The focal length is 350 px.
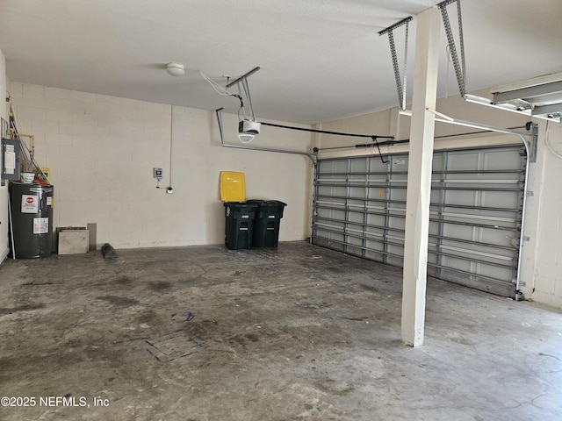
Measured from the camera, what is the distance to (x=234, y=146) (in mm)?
7574

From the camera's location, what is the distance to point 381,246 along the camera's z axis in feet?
21.9

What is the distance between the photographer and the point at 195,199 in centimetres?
734

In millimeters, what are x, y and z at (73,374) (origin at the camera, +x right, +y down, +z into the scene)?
(-1408, 1117, 2373)

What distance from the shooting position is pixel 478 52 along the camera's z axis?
12.4ft

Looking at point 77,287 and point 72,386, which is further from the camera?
point 77,287

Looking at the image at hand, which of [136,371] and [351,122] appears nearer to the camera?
[136,371]

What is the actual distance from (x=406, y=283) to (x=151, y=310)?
251 cm

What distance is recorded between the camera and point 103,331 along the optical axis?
120 inches

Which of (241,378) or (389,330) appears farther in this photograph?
(389,330)

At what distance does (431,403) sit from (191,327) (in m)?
2.05

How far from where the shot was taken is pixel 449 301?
4.38 meters

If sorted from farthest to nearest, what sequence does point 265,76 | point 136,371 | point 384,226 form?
point 384,226 > point 265,76 > point 136,371

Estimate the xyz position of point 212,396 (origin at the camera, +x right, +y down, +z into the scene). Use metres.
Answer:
(-0.43, 1.17, 2.20)

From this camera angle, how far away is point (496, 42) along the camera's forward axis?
3.51 metres

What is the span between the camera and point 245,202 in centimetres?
741

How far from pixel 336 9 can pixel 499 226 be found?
3.67 metres

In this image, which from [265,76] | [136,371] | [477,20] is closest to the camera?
[136,371]

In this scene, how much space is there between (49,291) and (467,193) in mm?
5721

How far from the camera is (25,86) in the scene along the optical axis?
5.76m

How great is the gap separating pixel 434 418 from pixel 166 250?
5.63 m

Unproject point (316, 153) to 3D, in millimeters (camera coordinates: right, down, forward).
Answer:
(858, -1366, 8438)

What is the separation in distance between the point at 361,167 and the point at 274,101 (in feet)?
7.32
